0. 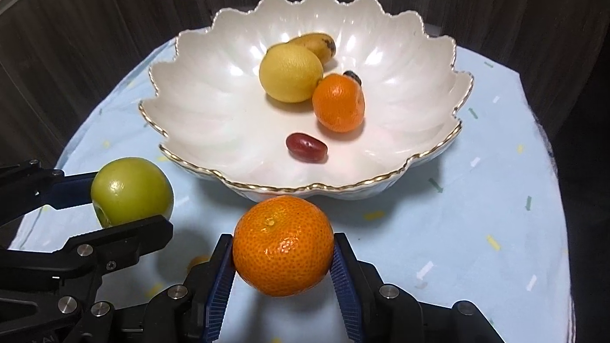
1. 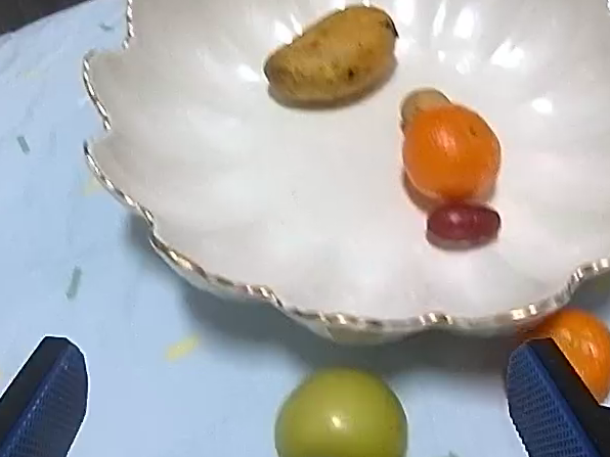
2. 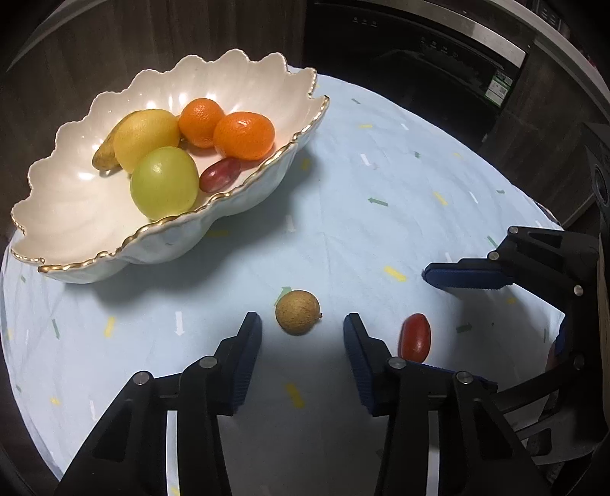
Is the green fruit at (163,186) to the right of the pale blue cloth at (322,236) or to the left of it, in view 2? left
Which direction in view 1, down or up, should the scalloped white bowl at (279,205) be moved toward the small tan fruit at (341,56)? up
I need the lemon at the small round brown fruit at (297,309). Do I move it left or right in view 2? right
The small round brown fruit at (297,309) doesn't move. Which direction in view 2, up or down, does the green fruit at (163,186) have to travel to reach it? down
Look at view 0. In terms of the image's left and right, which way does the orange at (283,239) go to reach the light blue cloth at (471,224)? right
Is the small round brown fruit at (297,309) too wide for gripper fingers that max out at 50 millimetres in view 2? no
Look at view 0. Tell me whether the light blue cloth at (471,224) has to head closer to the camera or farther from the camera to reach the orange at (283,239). closer
